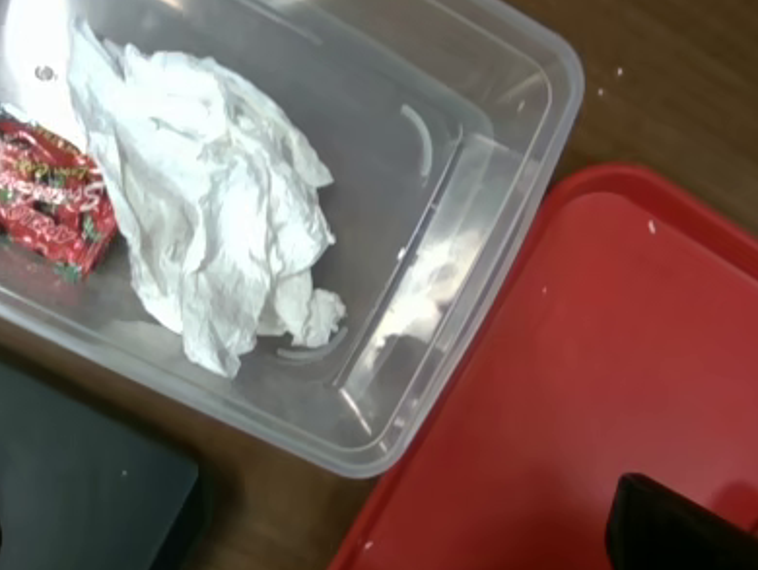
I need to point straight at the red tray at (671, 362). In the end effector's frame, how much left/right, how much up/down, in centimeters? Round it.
21 to the right and 12 down
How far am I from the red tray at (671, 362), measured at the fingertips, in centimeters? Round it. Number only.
33
